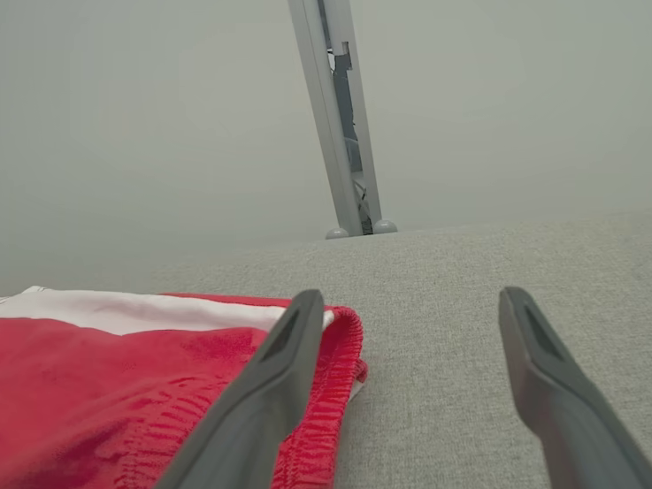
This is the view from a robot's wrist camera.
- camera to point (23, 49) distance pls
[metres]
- Estimated at 0.645 metres.
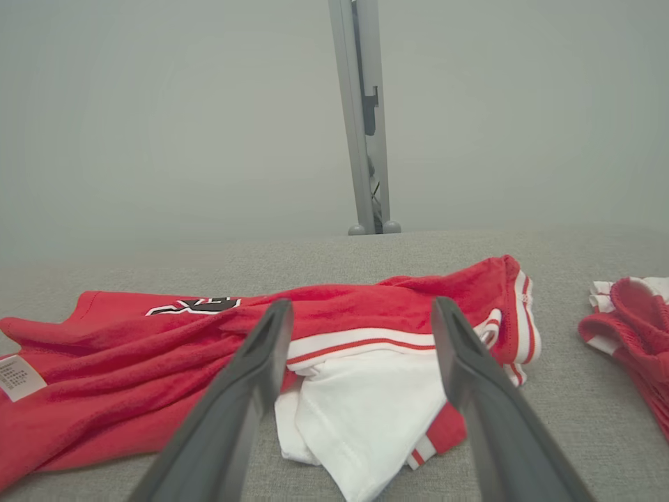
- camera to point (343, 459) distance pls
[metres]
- Estimated at 0.176 metres.
